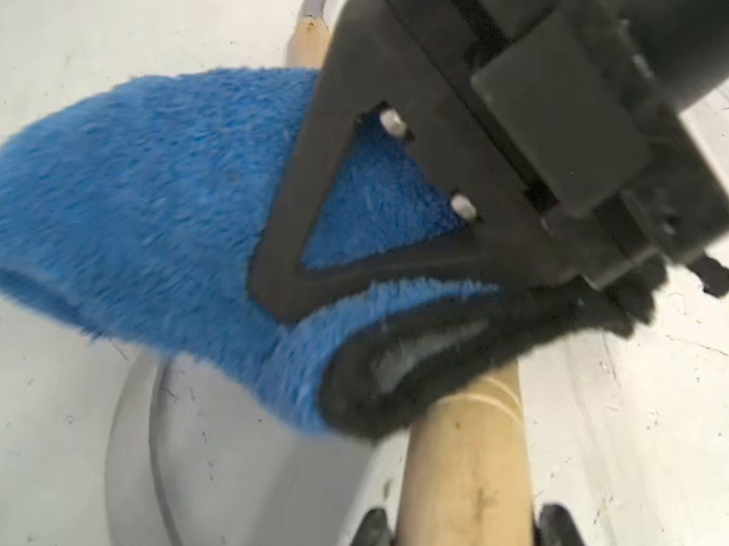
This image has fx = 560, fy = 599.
**Question:** From the camera, how far is the blue rag at (154, 214)? Give it in cm. Round it. Reply in plain English.
**Answer:** It's 14 cm away.

**Question:** What's the spatial distance between the surface at (527, 23) and the blue rag at (154, 214)? Give it in cm. Round it. Reply in plain English.
**Answer:** It's about 9 cm.

**Question:** Between the surface at (328, 215) and the surface at (94, 383), which is further from where the shot was taken? Reply in plain English.
**Answer:** The surface at (94, 383) is deeper.

**Question:** What's the distance from my viewpoint to the surface at (502, 540)? Give it in cm. Round it. Reply in plain English.
**Answer:** Depth: 8 cm.

**Question:** Can you tell how far the surface at (527, 23) is from the camera? Give it in cm. Round it. Reply in plain English.
**Answer:** About 7 cm from the camera.

**Question:** How far back from the lens is the surface at (389, 396)? Give it in cm. Round it. Reply in plain English.
**Answer:** The depth is 11 cm.

**Question:** Distance from camera to the surface at (229, 90) minus distance to the surface at (472, 161): what is it? Give it in cm. Round it. Reply in plain English.
**Answer:** Around 3 cm, I think.

